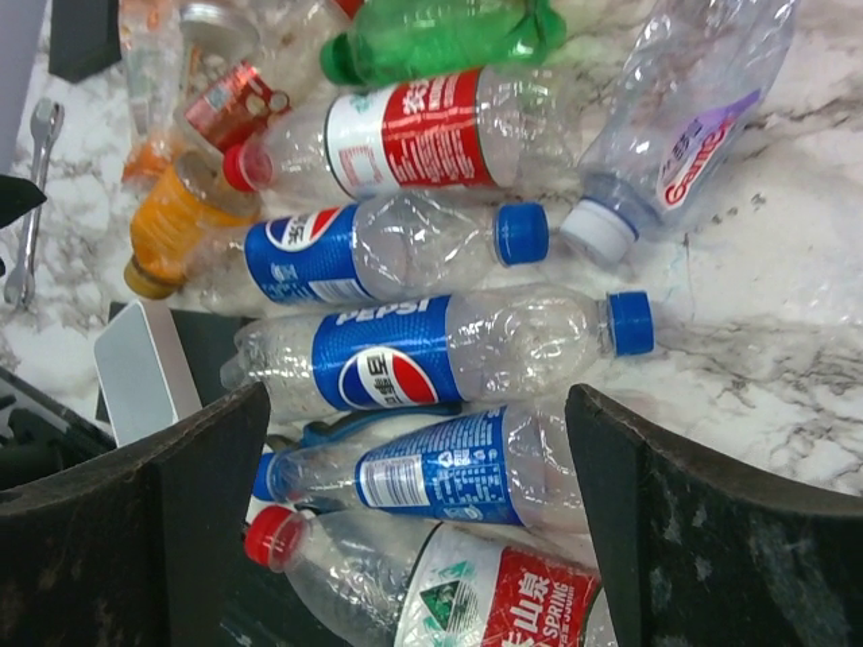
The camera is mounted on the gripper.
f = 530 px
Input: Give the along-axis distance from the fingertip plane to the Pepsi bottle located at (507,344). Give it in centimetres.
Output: 7.6 centimetres
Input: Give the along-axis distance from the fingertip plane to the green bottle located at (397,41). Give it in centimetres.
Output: 22.7 centimetres
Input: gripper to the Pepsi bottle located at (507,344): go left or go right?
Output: right
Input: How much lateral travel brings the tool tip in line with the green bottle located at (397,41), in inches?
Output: left: 0.6 inches
